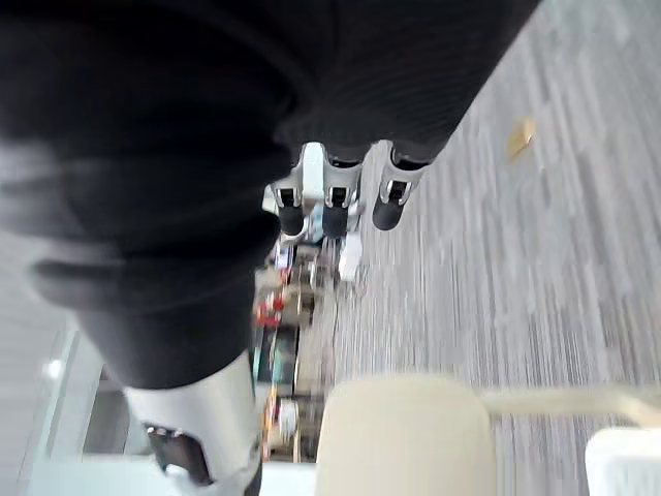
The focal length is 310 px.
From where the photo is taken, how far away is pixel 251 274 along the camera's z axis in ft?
0.208

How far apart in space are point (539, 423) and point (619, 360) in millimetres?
303

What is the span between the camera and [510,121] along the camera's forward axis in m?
1.083

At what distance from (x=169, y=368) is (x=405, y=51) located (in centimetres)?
7.1

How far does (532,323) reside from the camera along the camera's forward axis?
3.039 ft

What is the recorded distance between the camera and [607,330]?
27.86 inches

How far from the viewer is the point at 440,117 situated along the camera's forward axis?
72 mm

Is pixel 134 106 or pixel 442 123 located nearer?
pixel 134 106

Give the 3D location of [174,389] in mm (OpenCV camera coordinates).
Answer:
(-29, 25, 62)

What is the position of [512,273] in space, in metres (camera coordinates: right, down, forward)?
(0.627, 0.044, 1.024)

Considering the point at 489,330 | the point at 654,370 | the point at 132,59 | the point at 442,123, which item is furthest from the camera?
the point at 489,330

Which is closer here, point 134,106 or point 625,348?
point 134,106

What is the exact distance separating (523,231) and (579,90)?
40.1 centimetres

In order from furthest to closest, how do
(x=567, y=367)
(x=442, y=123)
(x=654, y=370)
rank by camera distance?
(x=567, y=367), (x=654, y=370), (x=442, y=123)

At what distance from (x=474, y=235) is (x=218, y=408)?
1347 mm

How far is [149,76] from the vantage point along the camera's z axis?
0.133 feet

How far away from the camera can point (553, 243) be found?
34.51 inches

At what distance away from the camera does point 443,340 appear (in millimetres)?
1414

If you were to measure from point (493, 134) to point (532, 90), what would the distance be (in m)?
0.201

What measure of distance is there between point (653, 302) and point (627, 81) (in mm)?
497

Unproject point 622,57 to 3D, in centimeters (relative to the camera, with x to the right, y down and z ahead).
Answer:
(70.0, -47.1, 70.5)

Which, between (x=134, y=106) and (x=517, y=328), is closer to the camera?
(x=134, y=106)

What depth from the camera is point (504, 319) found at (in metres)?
1.040
